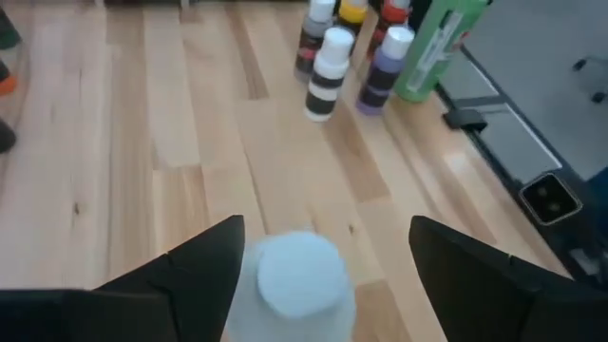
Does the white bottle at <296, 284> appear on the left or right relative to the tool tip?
left

